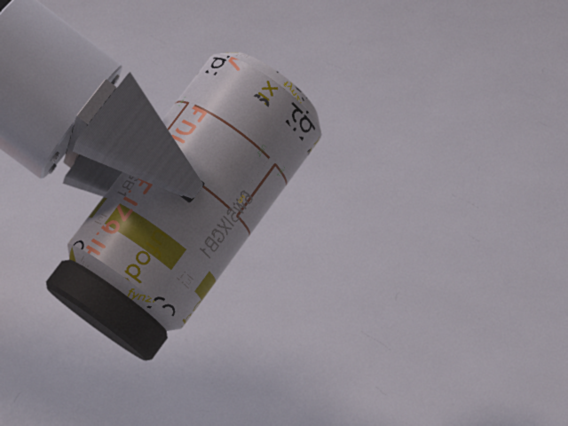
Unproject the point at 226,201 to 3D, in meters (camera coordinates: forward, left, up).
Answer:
(0.555, 0.024, 0.005)

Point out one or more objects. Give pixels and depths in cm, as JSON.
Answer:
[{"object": "jar", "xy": [176, 240], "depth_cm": 54.7}]

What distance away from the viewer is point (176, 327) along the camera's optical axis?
1.857 feet

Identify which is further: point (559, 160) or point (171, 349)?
point (559, 160)

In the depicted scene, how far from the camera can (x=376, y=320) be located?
2.664 ft

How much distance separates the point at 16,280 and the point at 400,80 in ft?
1.235

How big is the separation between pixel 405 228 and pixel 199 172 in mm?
366

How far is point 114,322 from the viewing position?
0.541m

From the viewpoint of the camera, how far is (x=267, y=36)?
46.14 inches

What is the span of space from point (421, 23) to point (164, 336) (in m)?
0.677

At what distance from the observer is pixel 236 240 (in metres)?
0.566

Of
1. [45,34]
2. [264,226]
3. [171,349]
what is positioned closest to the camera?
[45,34]

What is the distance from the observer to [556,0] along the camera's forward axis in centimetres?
120.6

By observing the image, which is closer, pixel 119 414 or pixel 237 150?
pixel 237 150

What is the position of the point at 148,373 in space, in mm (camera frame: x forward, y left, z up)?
(781, 79, -93)

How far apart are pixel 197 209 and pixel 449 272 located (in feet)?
1.097

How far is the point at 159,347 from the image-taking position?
1.847 ft

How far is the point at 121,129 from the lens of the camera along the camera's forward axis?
1.701ft
